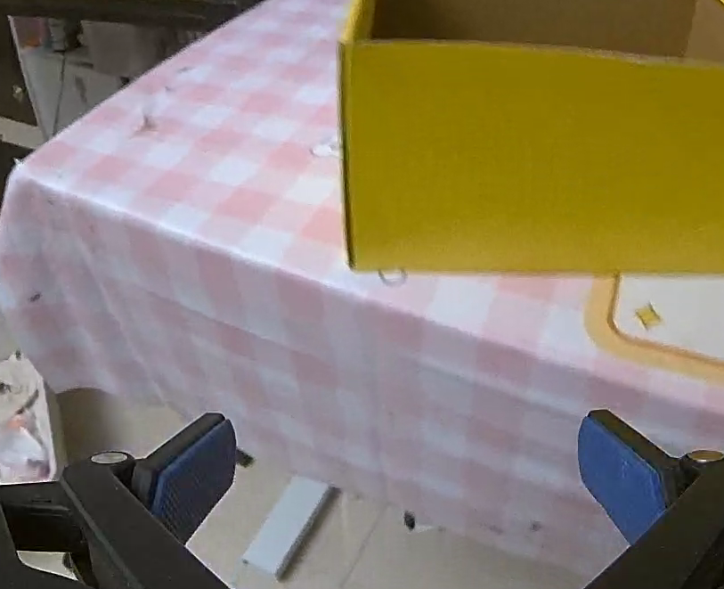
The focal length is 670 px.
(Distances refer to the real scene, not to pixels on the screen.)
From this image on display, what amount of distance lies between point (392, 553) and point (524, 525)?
0.654m

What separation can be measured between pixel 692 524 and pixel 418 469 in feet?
1.052

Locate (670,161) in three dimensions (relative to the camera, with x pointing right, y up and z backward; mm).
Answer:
(135, 58, -266)

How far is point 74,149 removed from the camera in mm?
417

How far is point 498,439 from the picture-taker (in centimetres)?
33.3

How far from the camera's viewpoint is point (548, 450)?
0.320m

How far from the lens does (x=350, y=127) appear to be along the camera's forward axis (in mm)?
267

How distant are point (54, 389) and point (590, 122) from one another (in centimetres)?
51.2

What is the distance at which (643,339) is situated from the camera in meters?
0.288

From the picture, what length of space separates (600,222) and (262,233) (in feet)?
0.565

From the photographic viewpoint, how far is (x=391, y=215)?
0.981 ft

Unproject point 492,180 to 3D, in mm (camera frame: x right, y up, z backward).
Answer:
(56, 49, -281)

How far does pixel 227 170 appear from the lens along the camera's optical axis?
39.1 centimetres

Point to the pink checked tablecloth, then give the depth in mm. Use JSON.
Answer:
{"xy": [194, 218], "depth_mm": 358}

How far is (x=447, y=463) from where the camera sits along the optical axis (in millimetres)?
369

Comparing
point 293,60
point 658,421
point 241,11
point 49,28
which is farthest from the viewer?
point 49,28

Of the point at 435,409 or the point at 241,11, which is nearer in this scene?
the point at 435,409

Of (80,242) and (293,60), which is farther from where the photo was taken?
(293,60)
